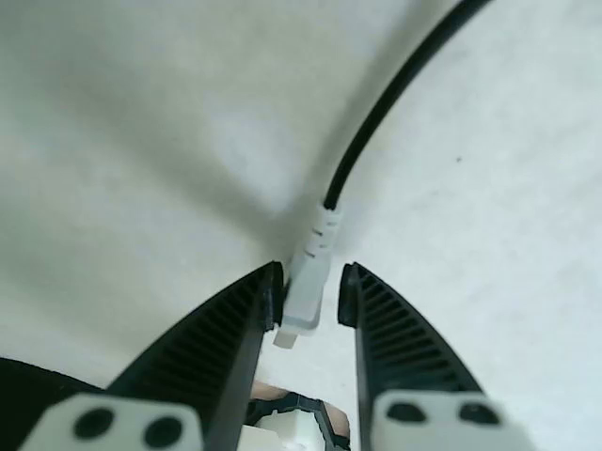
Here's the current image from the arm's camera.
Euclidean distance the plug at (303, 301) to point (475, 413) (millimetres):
60
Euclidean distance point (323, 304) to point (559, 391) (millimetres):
108
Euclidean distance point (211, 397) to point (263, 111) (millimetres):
62
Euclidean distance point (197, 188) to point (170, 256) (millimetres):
34
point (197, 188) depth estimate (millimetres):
118
